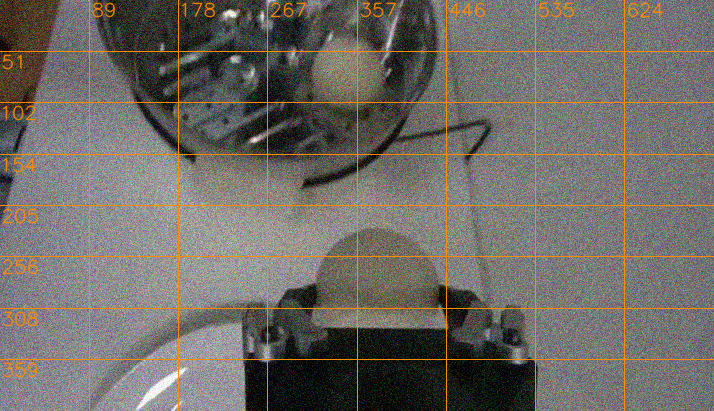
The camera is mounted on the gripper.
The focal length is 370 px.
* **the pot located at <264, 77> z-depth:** 38.1 cm.
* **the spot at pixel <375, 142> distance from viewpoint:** 32.6 cm.
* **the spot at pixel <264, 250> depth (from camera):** 47.2 cm.
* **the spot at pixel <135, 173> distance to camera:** 46.5 cm.
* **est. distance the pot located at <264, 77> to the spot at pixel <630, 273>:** 47.6 cm.
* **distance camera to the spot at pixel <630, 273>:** 43.9 cm.
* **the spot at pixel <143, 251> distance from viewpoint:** 43.9 cm.
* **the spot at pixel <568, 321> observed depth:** 46.8 cm.
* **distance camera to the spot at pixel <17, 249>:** 41.0 cm.
